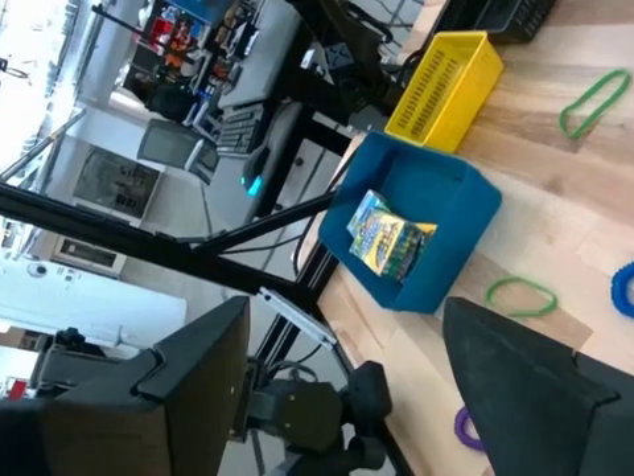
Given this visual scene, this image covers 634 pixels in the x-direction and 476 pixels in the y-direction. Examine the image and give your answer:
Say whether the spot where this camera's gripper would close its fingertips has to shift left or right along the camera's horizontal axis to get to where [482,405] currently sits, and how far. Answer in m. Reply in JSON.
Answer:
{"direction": "right", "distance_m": 0.026}

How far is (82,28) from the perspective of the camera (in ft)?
13.542

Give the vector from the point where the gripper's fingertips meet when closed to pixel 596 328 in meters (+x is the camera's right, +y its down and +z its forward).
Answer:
(0.219, 0.054, 0.242)

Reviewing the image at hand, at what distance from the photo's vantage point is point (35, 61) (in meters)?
4.039

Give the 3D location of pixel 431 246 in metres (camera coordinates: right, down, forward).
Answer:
(0.122, 0.009, 0.461)

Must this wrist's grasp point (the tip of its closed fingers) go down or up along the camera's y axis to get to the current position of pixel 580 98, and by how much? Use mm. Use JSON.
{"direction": "up", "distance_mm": 160}

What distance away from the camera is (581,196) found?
0.401m

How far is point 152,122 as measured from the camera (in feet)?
11.012

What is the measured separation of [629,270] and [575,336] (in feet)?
0.223

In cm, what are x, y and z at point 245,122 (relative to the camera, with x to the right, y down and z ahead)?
(-21.2, -33.8, 125.1)

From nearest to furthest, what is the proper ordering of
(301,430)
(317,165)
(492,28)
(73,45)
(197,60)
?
(301,430) → (492,28) → (317,165) → (197,60) → (73,45)

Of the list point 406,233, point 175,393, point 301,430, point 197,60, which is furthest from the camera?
point 197,60

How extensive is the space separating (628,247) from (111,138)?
198.08 inches

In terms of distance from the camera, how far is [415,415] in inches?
18.93

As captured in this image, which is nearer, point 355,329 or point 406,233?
point 406,233

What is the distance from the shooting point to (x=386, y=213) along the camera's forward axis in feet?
1.817

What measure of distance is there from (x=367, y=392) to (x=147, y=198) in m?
4.920

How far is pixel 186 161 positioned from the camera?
3.281 m

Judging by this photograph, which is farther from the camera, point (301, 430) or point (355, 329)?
point (355, 329)

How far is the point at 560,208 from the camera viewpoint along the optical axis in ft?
1.362

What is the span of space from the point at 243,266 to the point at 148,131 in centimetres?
304.6

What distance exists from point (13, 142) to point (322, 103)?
170.60 inches

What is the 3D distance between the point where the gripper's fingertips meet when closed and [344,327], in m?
0.563

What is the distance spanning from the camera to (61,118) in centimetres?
434.0

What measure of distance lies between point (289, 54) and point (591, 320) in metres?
0.866

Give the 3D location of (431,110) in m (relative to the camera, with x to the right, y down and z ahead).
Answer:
(0.170, -0.190, 0.642)

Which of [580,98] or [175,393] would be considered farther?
[580,98]
